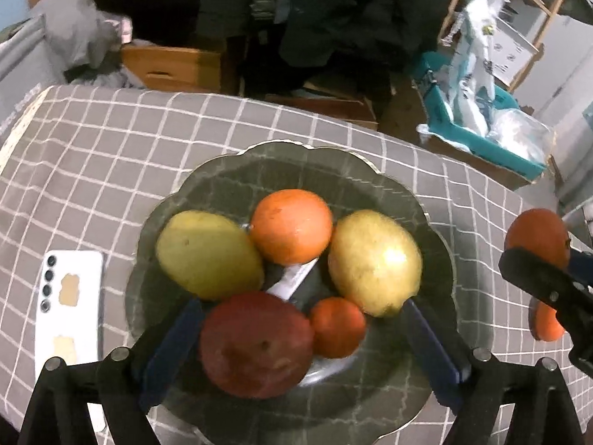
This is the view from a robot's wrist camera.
Assuming the red apple stays put, should the round orange at (291, 227) be carried down or up in the picture to reach it?
down

Answer farther or closer: relative to the camera, which way must the red apple move to reach the pale knife-like blade?
farther

Which way, up or down in the image, would the small tangerine have to slide to end up at the round orange at (291, 227)?
up

Is a gripper opening of 0.1m wide enough to fit around the round orange at (291, 227)?
yes

To move the pale knife-like blade at (293, 280) onto the spot where the round orange at (291, 227) is, which way and how far in camera left/right, up/down and forward/back?
left: 0.001m, up: 0.044m, back: 0.036m

